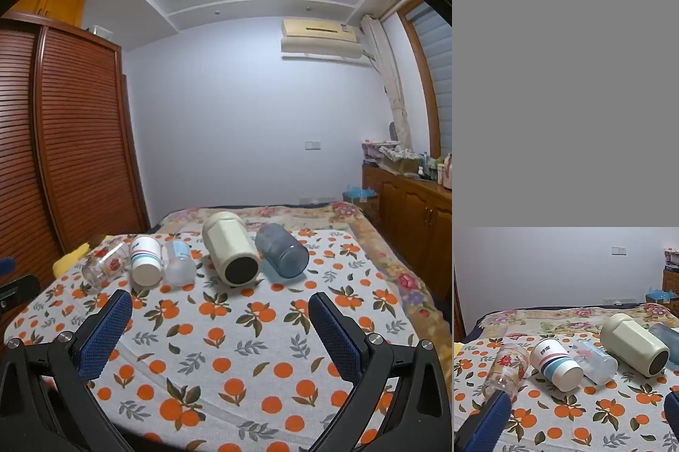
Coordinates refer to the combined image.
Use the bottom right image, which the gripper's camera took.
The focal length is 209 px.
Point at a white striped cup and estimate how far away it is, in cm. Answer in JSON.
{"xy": [556, 363], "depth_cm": 33.6}
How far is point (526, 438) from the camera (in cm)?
25.2
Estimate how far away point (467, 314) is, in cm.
216.5
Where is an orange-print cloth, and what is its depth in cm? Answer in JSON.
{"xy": [590, 450], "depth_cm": 24.1}
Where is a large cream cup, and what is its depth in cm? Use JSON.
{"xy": [634, 346], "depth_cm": 38.1}
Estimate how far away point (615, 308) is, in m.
1.659
